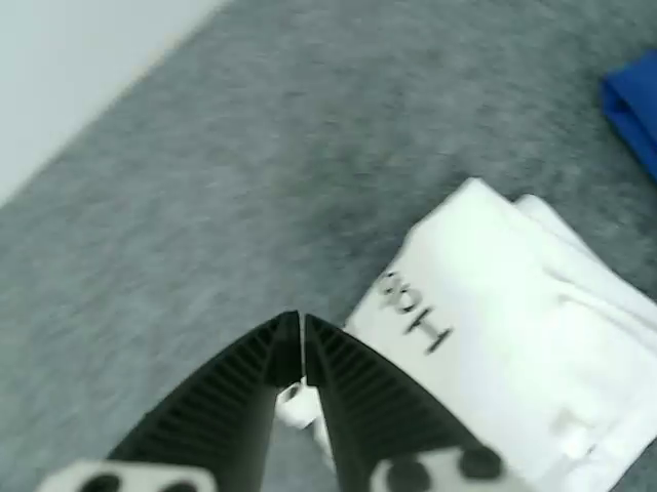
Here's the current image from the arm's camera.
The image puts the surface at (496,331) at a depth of 23.1 centimeters.
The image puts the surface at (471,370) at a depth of 23.1 centimeters.
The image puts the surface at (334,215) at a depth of 28.7 centimeters.
